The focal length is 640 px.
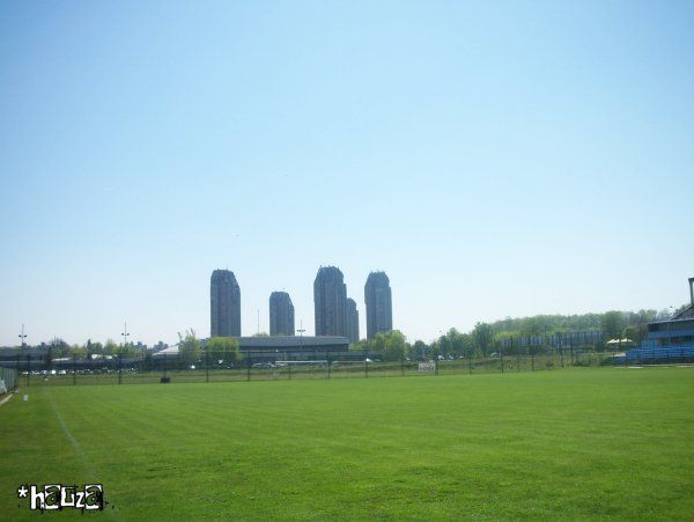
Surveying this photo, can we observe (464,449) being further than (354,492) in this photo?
Yes

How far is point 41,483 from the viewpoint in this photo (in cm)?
1186

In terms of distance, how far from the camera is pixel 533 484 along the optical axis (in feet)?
34.2

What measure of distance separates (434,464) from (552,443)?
11.6 ft

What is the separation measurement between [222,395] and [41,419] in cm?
1666

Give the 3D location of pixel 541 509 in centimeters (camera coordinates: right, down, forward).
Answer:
(272, 347, 888)

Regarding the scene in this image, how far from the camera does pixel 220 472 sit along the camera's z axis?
40.9 feet

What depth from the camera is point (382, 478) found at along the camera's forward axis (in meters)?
11.4

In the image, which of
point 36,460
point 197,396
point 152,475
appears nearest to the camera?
point 152,475

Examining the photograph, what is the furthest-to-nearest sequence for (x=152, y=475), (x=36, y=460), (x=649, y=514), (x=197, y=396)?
(x=197, y=396) → (x=36, y=460) → (x=152, y=475) → (x=649, y=514)

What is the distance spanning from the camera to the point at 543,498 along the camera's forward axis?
9.51m

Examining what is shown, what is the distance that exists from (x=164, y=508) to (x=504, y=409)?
1673 cm

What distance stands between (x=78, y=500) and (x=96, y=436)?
9334mm

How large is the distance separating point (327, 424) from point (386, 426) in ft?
7.38

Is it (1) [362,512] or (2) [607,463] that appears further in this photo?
(2) [607,463]

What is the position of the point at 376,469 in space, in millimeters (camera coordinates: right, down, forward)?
(567, 4004, 12242)

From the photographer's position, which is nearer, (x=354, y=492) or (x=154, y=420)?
(x=354, y=492)

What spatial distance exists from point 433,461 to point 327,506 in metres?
4.00

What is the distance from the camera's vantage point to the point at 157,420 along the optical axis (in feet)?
78.6

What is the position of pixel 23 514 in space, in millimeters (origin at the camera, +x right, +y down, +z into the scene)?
(-4880, 3824, 9609)

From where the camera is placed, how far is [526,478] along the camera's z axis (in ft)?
35.7

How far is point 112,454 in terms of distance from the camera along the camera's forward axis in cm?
1541

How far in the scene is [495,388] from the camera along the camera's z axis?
39594 millimetres
